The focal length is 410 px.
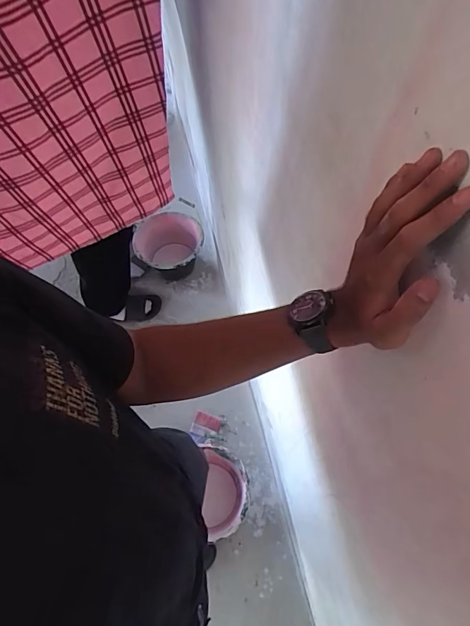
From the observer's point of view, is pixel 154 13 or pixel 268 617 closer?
pixel 154 13

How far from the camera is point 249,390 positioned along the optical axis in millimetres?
1532

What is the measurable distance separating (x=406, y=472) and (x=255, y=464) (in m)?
1.131

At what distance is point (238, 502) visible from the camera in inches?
50.13

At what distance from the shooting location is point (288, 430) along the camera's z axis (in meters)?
1.019

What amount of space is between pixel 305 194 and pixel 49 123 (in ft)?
1.164

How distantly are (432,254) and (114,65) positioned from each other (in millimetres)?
457

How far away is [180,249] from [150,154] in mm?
1159

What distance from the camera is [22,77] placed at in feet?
1.510

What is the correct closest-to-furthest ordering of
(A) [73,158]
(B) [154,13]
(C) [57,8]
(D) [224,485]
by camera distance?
(C) [57,8] → (B) [154,13] → (A) [73,158] → (D) [224,485]

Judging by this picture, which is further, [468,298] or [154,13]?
[154,13]

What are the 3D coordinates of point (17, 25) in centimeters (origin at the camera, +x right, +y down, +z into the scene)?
(-21.9, -29.1, 41.4)

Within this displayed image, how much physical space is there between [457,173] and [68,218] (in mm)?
658

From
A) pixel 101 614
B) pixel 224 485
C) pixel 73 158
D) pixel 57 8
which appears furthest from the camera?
pixel 224 485

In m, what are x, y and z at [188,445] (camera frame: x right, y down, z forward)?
(-0.095, 0.268, 0.827)

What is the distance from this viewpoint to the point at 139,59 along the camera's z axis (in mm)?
529

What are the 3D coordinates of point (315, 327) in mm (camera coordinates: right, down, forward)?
(77, 14, 391)

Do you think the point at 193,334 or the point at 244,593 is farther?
the point at 244,593

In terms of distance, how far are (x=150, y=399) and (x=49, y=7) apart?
0.424 m

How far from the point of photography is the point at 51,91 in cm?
49.6

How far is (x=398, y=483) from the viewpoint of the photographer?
0.463 metres

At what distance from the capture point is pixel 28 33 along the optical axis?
425mm

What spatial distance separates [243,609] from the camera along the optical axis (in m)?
1.314
